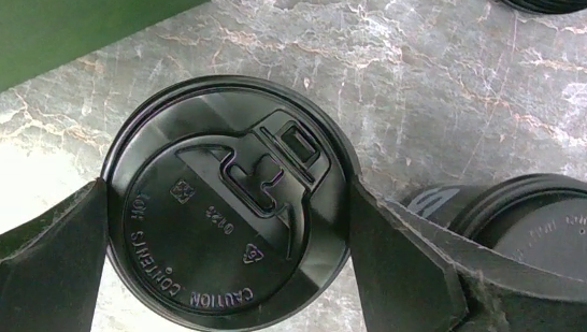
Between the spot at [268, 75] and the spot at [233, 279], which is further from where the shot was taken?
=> The spot at [268, 75]
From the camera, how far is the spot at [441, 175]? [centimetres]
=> 27.8 cm
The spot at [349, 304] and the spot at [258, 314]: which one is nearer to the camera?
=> The spot at [258, 314]
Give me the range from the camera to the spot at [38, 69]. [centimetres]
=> 21.4 cm
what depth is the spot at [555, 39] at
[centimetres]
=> 28.5 cm
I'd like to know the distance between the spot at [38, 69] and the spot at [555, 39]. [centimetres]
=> 28.7 cm
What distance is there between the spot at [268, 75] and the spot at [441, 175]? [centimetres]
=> 11.4 cm
